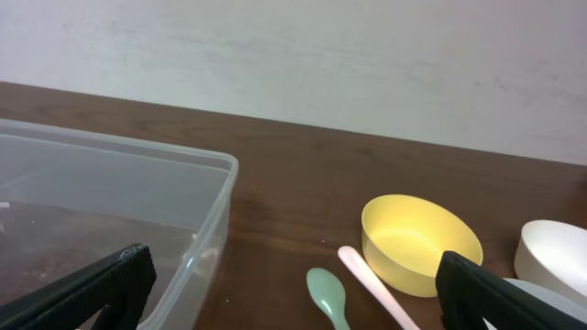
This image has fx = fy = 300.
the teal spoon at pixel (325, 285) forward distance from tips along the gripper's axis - 138 millimeters.
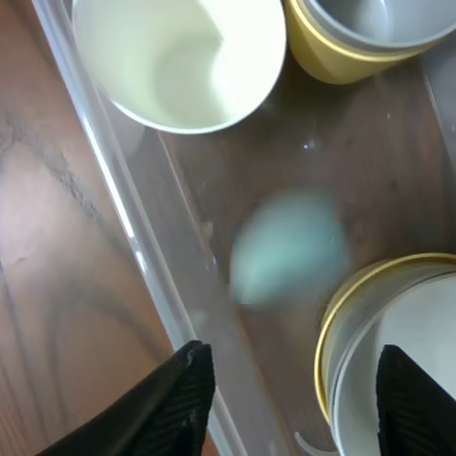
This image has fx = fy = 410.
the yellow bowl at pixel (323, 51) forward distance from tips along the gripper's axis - 113 millimeters.
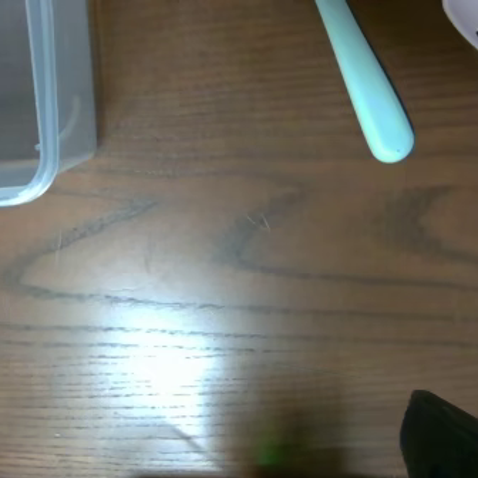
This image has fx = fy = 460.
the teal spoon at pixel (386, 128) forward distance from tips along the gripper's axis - 169 millimeters.
